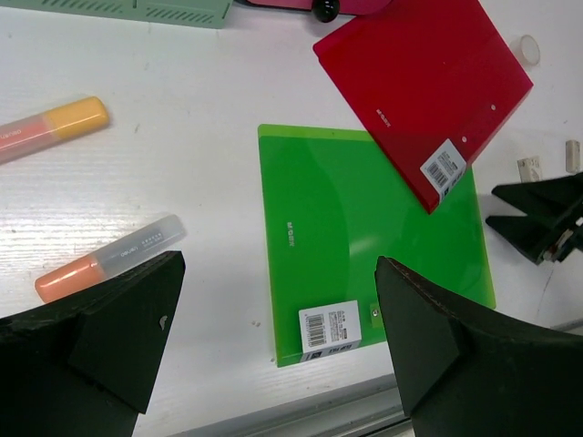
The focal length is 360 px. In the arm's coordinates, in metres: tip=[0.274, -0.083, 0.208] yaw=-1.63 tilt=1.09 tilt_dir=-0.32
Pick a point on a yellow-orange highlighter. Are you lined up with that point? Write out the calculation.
Yellow-orange highlighter: pixel (50, 127)
Going straight down, the gripper lands at: (192, 267)
Gap right in the picture ≈ -0.118 m
Gap up in the picture ≈ 0.107 m
Picture right, in the arm's axes = (cos(yaw), sin(yaw)) = (cos(-1.63), sin(-1.63)) = (-0.059, -0.998)
Picture up, in the arm's axes = (-sin(yaw), cos(yaw)) = (0.998, -0.059)
Move = gap right × picture right + gap up × picture up = -0.118 × (-0.059, -0.998) + 0.107 × (0.998, -0.059) = (0.114, 0.111) m
Goal = tip + move = (0.274, -0.083) + (0.114, 0.111) = (0.388, 0.028) m
Distance to move = √(0.114² + 0.111²) = 0.159 m
Lined up (within 0.02 m)? 0.159 ≥ 0.02, so no
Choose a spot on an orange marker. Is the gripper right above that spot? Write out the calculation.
Orange marker: pixel (110, 258)
Going straight down, the gripper lands at: (192, 267)
Gap right in the picture ≈ -0.068 m
Gap up in the picture ≈ 0.007 m
Picture right, in the arm's axes = (cos(yaw), sin(yaw)) = (cos(-1.63), sin(-1.63)) = (-0.059, -0.998)
Picture up, in the arm's axes = (-sin(yaw), cos(yaw)) = (0.998, -0.059)
Move = gap right × picture right + gap up × picture up = -0.068 × (-0.059, -0.998) + 0.007 × (0.998, -0.059) = (0.011, 0.067) m
Goal = tip + move = (0.274, -0.083) + (0.011, 0.067) = (0.285, -0.016) m
Distance to move = √(0.011² + 0.067²) = 0.068 m
Lined up (within 0.02 m)? 0.068 ≥ 0.02, so no
